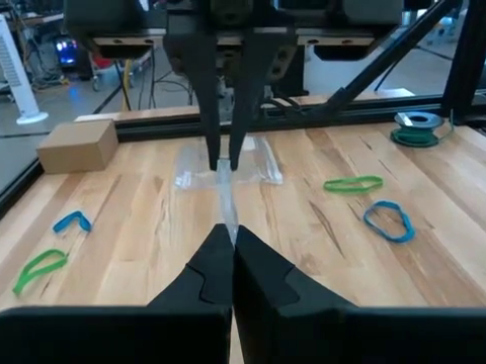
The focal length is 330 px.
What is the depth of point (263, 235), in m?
0.37
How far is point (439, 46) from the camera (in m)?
3.67
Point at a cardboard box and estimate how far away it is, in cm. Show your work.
Pixel: (76, 150)
Opposite edges: (36, 150), (117, 144)
Size in the image = √((117 − 36)² + (150 − 144)²) = 81 px
Physical size ≈ 13.3 cm
Depth = focal length × physical size / size in the image = 330 × 13.3 / 81 = 54.2 cm
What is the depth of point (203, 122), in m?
0.19
